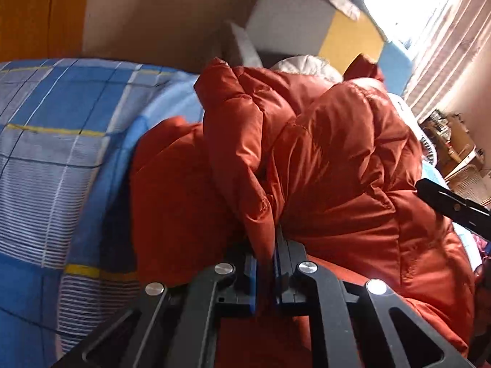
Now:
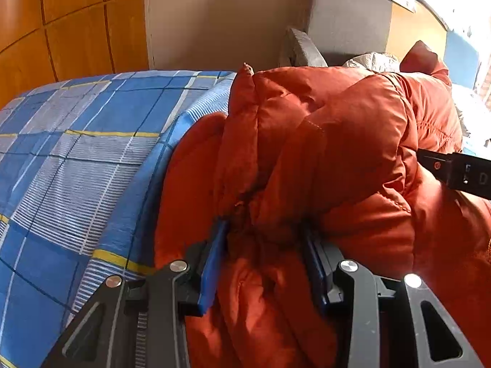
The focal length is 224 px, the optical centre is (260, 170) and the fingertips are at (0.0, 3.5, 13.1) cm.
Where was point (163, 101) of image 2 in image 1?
[106, 96]
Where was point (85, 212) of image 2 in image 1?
[39, 220]
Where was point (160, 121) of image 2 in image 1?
[104, 119]
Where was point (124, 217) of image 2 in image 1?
[91, 226]
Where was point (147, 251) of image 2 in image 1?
[124, 262]
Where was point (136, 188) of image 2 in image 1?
[99, 193]
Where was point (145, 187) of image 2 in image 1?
[107, 193]
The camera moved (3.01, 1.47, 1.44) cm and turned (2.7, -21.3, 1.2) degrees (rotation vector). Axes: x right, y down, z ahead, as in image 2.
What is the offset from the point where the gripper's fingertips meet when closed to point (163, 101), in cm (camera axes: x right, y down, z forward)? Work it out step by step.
Match in image 1: (106, 96)
Lens distortion: too large to triangulate
Estimated depth ≈ 29.0 cm
Right of the camera ≈ -14.1 cm
Down from the camera ≈ -10.0 cm
From the fingertips = (right, down, depth) - fingertips = (-14.1, -10.0, 29.0) - (0.0, 3.5, 13.1) = (-14.1, -13.5, 15.9) cm
Would the fingertips close on that exact spot? no
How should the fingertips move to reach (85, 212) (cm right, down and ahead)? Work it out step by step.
Match in image 1: (39, 220)
Lens distortion: too large to triangulate
Estimated depth ≈ 16.5 cm
Right of the camera ≈ -17.0 cm
Down from the camera ≈ 4.1 cm
From the fingertips = (right, down, depth) - fingertips = (-17.0, 4.1, 16.5) - (0.0, 3.5, 13.1) = (-17.0, 0.6, 3.4) cm
Would the fingertips close on that exact spot? no
